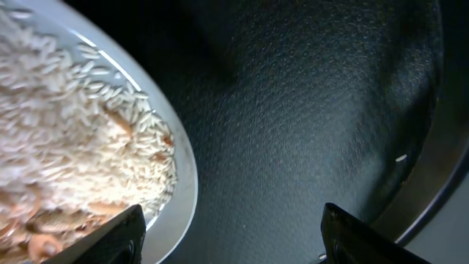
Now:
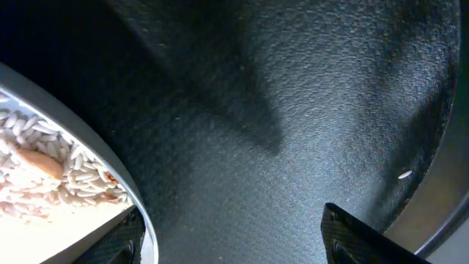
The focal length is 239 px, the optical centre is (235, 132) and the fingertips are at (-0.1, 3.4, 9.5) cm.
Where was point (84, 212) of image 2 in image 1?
[140, 168]
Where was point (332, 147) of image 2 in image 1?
[344, 128]
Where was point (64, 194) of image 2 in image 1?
[129, 151]
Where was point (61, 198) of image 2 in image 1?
[127, 154]
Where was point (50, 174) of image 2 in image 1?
[124, 132]
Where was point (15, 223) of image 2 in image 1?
[90, 169]
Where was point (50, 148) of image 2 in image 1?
[126, 113]
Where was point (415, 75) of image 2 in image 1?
[409, 74]
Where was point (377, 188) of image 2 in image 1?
[378, 169]
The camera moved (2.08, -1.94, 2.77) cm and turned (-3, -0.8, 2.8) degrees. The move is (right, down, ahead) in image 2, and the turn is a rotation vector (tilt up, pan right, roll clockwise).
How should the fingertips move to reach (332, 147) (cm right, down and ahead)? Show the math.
Match in image 1: (344, 128)
Lens distortion: small
Without the rotation = (344, 128) rotated by (3, 0.8, -2.8) degrees = (348, 110)
Disparity in y = 110 - 147 = -37 px
Pixels from centre = 110 - 132 = -22 px
Depth = (focal length * move down - pixels from centre * move ahead) / disparity = (239 * (-1.94) - (-22) * 2.77) / (-37) = (-463.66 - (-60.94)) / (-37) = -402.72 / (-37) = 10.9 cm
Right of the camera = (x - centre x) * depth / focal length = (332 - 235) * 10.9 / 239 = 4.4 cm
Down from the camera = (y - centre y) * depth / focal length = (147 - 132) * 10.9 / 239 = 0.7 cm
From the fingertips = (right, down, depth) - fingertips = (4.4, 0.7, 10.9) - (-0.1, 3.4, 9.5) = (4.5, -2.7, 1.4) cm
Would the fingertips close on that exact spot? no
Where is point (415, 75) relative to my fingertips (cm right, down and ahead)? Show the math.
Match in image 1: (409, 74)
Lens distortion: small
Without the rotation = (409, 74) rotated by (3, 0.8, -2.8) degrees = (413, 51)
Disparity in y = 51 - 75 = -24 px
Pixels from centre = 51 - 132 = -81 px
Depth = (focal length * move down - pixels from centre * move ahead) / disparity = (239 * (-1.94) - (-81) * 2.77) / (-24) = (-463.66 - (-224.37)) / (-24) = -239.29 / (-24) = 10.0 cm
Right of the camera = (x - centre x) * depth / focal length = (415 - 235) * 10.0 / 239 = 7.5 cm
Down from the camera = (y - centre y) * depth / focal length = (75 - 132) * 10.0 / 239 = -2.4 cm
From the fingertips = (right, down, depth) - fingertips = (7.5, -2.4, 10.0) - (-0.1, 3.4, 9.5) = (7.6, -5.8, 0.5) cm
Would the fingertips close on that exact spot? no
